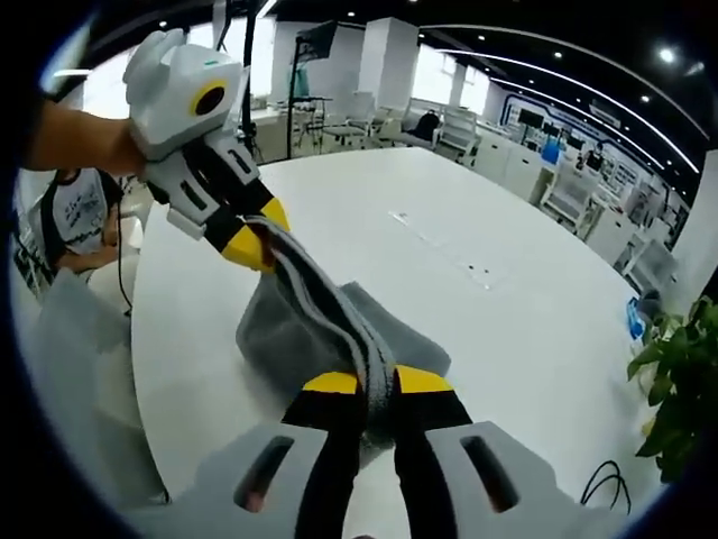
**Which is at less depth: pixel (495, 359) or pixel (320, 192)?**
pixel (495, 359)

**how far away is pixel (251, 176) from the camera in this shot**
around 169 mm

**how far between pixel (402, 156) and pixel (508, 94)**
around 7259 mm

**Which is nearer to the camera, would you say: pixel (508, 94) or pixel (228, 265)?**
pixel (228, 265)

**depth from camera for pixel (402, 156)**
around 913 mm

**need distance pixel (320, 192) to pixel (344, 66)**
around 4880 mm

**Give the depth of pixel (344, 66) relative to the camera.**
around 3595 mm

